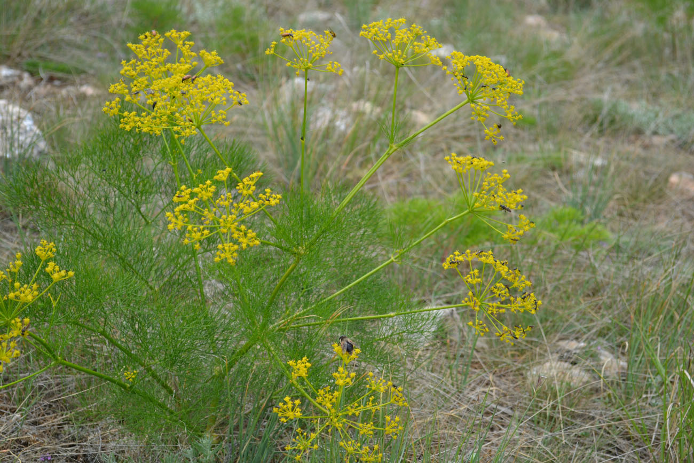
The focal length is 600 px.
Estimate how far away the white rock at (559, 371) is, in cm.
282.2
